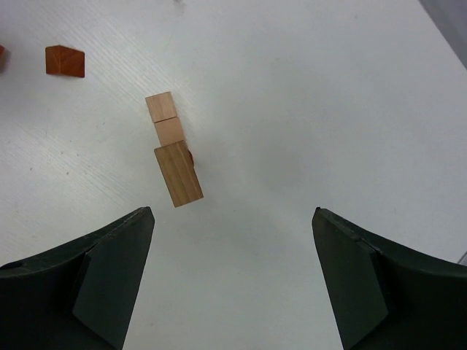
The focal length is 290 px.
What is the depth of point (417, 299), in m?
0.063
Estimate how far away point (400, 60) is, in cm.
41.9
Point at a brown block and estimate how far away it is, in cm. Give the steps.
Pixel: (63, 61)
Opposite edges: (64, 47), (64, 74)
Size in the image = 74 - 47 = 27 px
Actual size ≈ 2.9 cm
Distance = focal length · actual size / size in the image = 290 · 2.9 / 27 = 31.1 cm
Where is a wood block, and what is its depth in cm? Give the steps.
Pixel: (174, 160)
Opposite edges: (169, 145), (189, 202)
Size in the image = √((189 - 169)² + (202 - 145)²) = 60 px
Actual size ≈ 5.8 cm
Distance = focal length · actual size / size in the image = 290 · 5.8 / 60 = 28.0 cm
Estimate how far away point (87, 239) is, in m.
0.100
